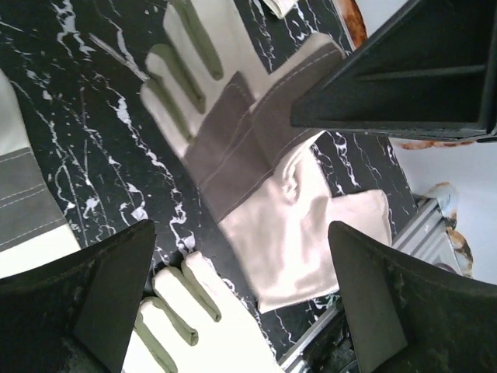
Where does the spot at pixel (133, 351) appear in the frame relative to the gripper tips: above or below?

Below.

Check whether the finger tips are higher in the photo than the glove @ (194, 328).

Yes.

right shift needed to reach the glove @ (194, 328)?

No.

